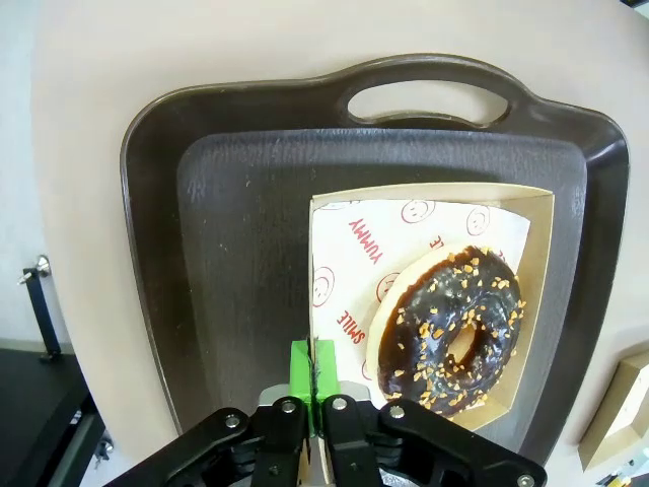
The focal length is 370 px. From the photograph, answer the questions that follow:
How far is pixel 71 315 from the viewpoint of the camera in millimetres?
182

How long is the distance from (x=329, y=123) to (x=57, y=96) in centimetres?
14.7

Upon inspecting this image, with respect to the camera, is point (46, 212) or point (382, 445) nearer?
point (382, 445)

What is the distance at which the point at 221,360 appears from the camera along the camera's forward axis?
201mm

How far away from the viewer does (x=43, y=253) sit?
3.086ft

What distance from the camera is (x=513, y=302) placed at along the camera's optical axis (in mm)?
177

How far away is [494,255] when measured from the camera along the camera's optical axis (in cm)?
17.3

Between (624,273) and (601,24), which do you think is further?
(624,273)

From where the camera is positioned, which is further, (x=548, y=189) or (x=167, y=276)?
(x=548, y=189)

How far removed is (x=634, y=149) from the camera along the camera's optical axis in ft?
0.662

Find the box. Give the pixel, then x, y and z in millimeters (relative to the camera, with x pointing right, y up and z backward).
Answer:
(341, 265), at (7, -7, -158)

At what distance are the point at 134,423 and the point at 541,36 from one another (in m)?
0.367

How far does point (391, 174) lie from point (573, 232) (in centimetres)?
13.9

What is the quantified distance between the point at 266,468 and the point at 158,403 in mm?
169

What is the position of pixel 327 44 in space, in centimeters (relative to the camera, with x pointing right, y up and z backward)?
(0.2, 10.0, -16.1)

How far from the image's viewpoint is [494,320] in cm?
17.3

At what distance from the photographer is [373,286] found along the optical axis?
16.5 centimetres

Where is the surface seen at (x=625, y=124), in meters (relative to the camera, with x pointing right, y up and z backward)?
(0.224, 0.092, -0.195)
